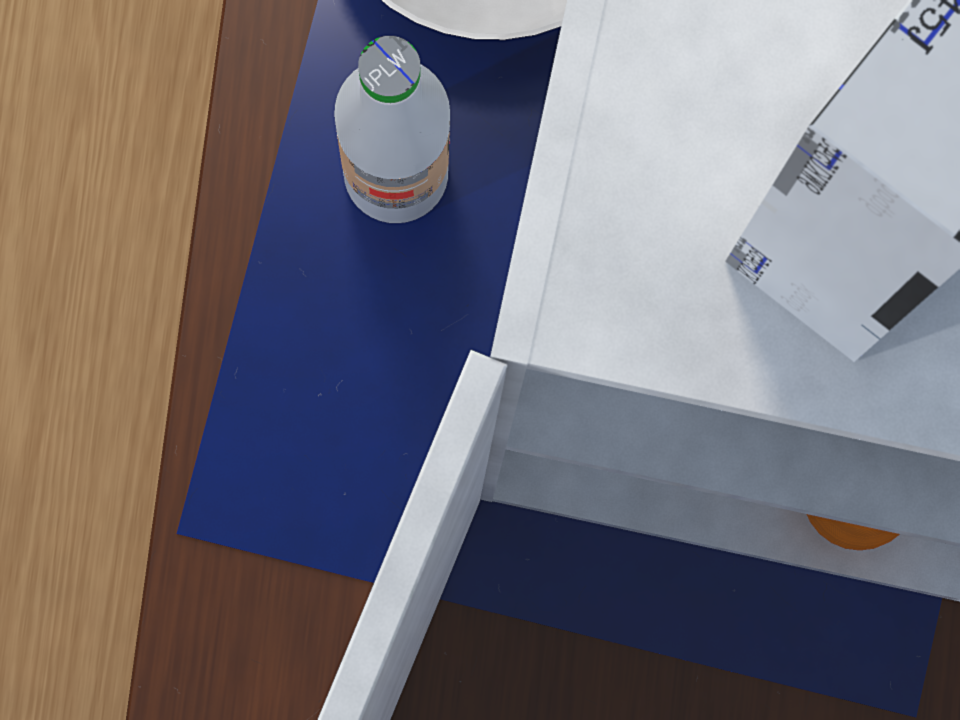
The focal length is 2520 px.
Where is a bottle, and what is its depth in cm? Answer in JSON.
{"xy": [393, 133], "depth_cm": 127.4}
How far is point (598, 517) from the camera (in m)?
1.40
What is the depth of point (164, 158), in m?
2.13
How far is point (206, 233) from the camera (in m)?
1.44
